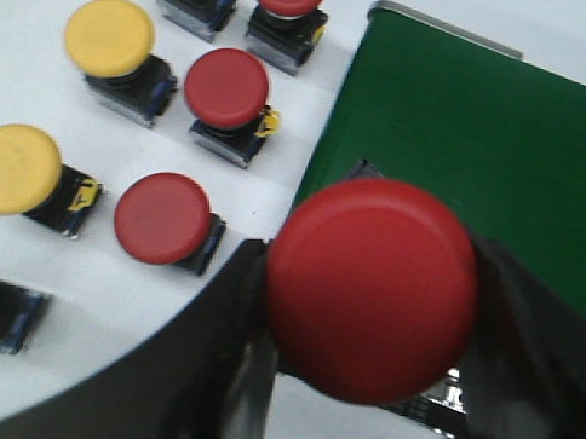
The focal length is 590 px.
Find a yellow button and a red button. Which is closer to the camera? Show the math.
Yellow button: pixel (110, 33), depth: about 26.6 cm
Red button: pixel (373, 271), depth: about 10.3 cm
Comparison: 10.3 < 26.6
Closer to the camera: red button
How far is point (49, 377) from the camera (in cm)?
28.9
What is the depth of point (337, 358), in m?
0.102
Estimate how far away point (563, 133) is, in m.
0.292
